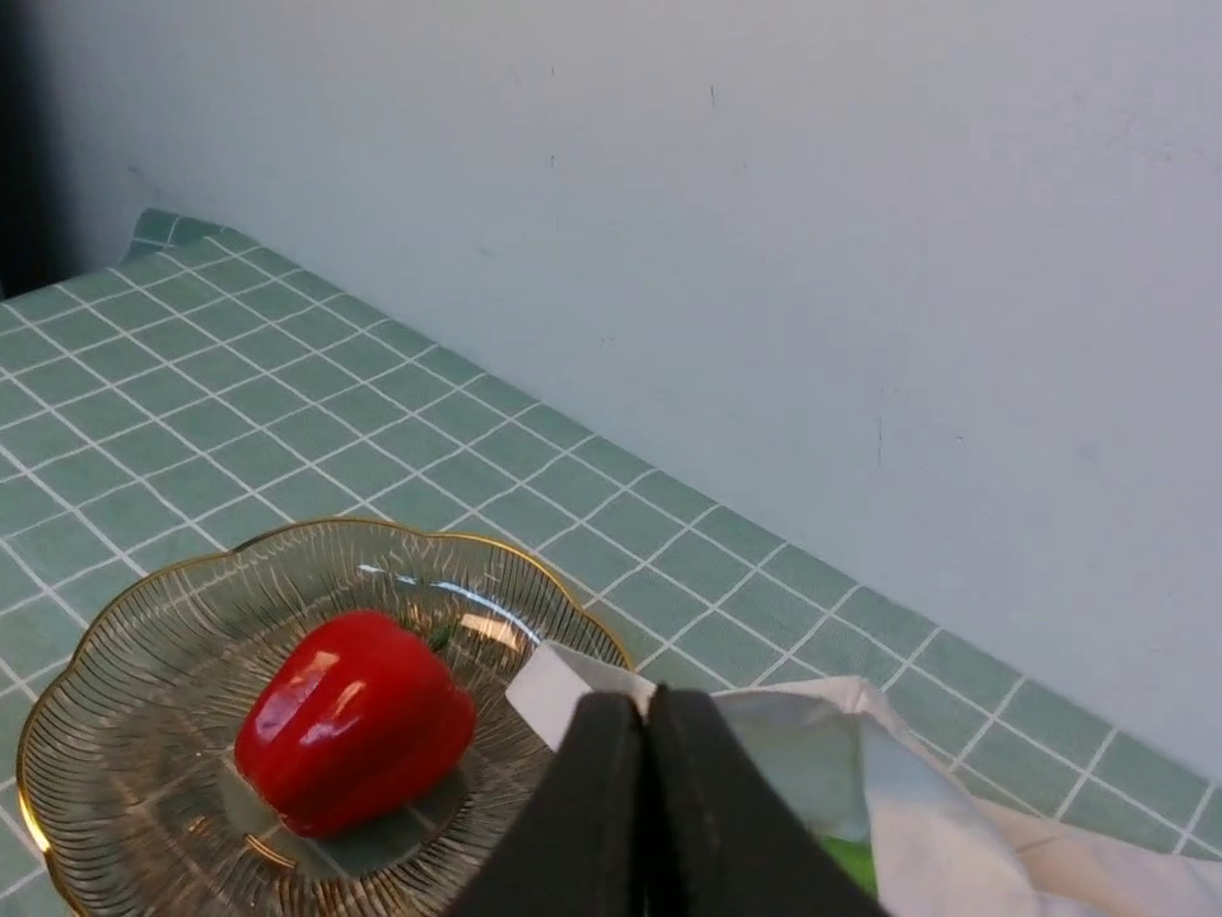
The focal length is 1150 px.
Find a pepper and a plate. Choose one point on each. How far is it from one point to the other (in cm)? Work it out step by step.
Pepper: pixel (359, 724), depth ≈ 39.9 cm
Plate: pixel (155, 832), depth ≈ 39.9 cm
Difference across the image ≈ 7.9 cm
Depth difference = 39.9 - 39.9 = 0.0 cm
Distance = √(difference across the image² + depth difference²) = √(7.9² + 0.0²) = 7.9 cm
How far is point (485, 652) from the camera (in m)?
0.487
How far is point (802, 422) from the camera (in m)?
0.575
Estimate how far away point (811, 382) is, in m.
0.560
